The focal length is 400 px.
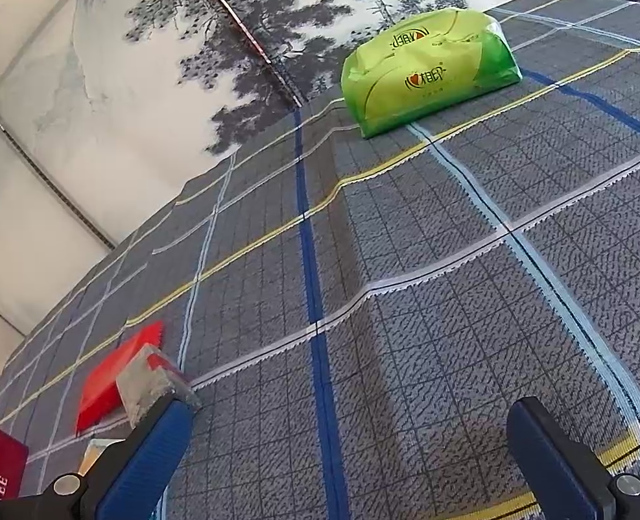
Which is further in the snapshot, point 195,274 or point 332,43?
point 332,43

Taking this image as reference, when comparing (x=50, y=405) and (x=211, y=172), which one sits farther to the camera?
(x=211, y=172)

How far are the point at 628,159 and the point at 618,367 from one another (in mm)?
114

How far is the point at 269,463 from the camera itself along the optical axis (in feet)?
0.497

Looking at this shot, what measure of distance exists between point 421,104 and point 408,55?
0.041 meters

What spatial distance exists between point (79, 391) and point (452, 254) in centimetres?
35.5

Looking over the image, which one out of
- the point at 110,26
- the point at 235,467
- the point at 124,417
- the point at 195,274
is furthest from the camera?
the point at 110,26

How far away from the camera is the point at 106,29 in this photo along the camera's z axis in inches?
20.86

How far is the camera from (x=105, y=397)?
9.95 inches

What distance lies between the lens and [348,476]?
127 mm

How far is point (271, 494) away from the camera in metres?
0.139

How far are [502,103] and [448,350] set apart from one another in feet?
0.636

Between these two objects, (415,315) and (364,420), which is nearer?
(364,420)

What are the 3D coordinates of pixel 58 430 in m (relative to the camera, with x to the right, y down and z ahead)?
(-0.258, 0.158, 0.301)

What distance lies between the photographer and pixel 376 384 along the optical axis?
0.147m

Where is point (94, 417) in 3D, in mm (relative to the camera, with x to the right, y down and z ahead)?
(-180, 120, 260)

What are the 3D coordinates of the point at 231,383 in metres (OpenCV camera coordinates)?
(-0.048, 0.065, 0.203)

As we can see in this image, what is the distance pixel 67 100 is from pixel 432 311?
0.753 m

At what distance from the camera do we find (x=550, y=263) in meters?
0.140

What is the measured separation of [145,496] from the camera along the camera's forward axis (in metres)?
0.074

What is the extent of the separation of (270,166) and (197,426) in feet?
0.925

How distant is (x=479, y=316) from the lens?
14.5cm

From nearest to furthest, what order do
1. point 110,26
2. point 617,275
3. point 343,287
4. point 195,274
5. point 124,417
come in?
point 617,275 → point 343,287 → point 124,417 → point 195,274 → point 110,26
